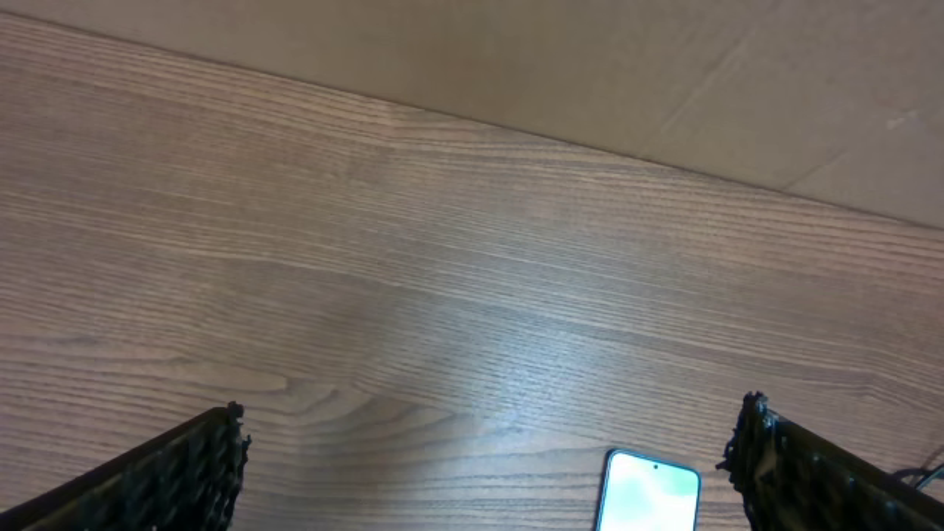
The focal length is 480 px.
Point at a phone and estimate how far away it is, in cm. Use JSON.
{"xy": [651, 487], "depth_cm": 37.2}
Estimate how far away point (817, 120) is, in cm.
35.7
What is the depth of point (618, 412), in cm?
39.1
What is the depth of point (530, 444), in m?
0.38
